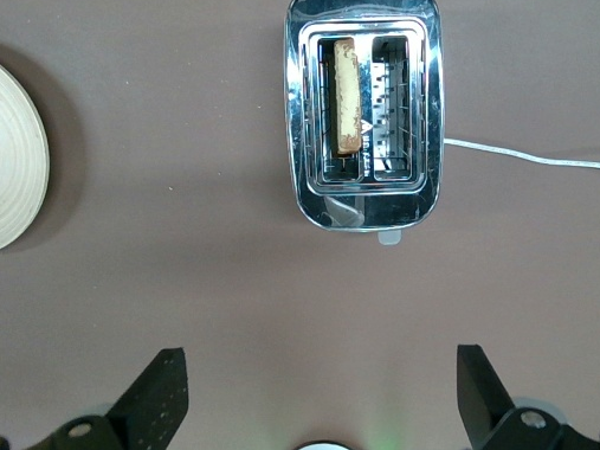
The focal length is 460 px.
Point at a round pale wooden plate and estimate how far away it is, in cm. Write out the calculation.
Pixel: (10, 143)
Edge pixels: (10, 76), (10, 243)
Apparent size = 243 − 76 = 167 px
Real size ≈ 22.9 cm
Depth = focal length × real size / apparent size = 460 × 22.9 / 167 = 63.1 cm
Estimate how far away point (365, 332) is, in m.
0.69
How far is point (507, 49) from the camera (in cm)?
60.5
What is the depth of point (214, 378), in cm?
70.6
